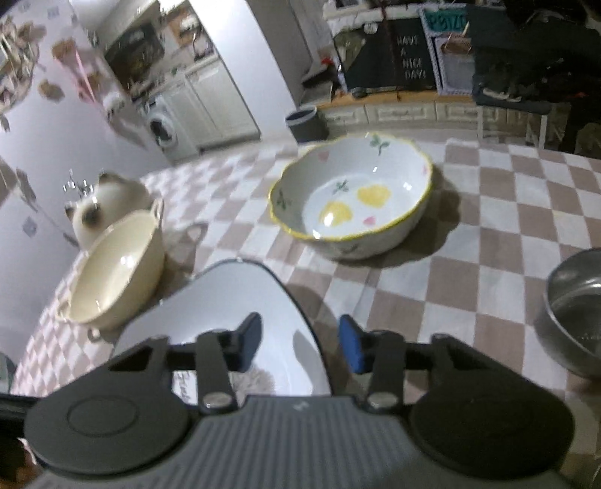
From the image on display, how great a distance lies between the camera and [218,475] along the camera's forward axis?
0.113ft

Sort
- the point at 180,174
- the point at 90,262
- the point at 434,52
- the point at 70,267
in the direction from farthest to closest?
the point at 434,52, the point at 70,267, the point at 180,174, the point at 90,262

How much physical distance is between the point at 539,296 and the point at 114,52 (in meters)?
3.78

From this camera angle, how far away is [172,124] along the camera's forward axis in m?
2.50

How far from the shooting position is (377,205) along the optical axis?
0.29m

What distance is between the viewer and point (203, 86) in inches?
79.04

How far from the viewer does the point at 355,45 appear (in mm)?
1421

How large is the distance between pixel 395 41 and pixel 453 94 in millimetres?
489

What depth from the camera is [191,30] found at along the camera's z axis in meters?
1.63

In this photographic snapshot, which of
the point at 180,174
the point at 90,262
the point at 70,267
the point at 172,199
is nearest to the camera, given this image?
the point at 90,262

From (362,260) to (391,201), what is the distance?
0.264ft

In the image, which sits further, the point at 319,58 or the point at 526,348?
the point at 319,58

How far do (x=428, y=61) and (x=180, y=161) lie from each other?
275.7 centimetres

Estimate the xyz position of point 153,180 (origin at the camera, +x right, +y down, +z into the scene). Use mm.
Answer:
(-378, -194, 633)

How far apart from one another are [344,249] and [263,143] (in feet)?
7.65

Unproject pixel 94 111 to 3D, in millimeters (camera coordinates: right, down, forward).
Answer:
(-844, -590, 794)

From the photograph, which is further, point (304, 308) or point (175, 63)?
point (175, 63)

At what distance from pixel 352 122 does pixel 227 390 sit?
209.3 centimetres

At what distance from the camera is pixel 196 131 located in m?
2.51

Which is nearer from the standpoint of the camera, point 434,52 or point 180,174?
point 180,174

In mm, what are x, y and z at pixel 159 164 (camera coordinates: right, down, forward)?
(-660, -426, 1138)

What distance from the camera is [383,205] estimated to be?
0.29 metres

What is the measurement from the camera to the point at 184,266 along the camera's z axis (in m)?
0.35
